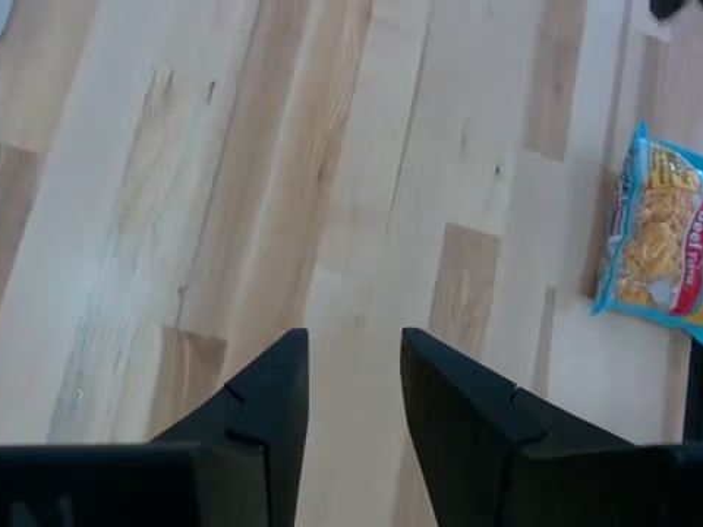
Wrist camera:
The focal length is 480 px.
TCP approach offset of the blue-edged packet at x=668, y=234:
22.3 cm
left or right from the gripper to the blue-edged packet at x=668, y=234:
Right
